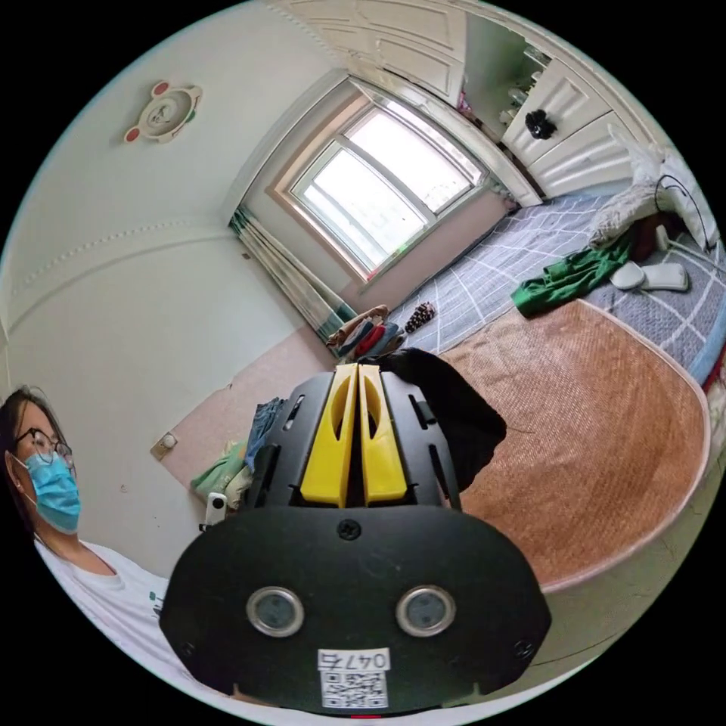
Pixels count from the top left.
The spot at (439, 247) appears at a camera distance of 2.5 m.
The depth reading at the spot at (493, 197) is 1.9 m.
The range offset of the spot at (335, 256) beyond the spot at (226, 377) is 1.0 m.
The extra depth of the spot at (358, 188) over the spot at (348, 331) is 1.1 m.
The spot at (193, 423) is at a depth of 1.6 m.
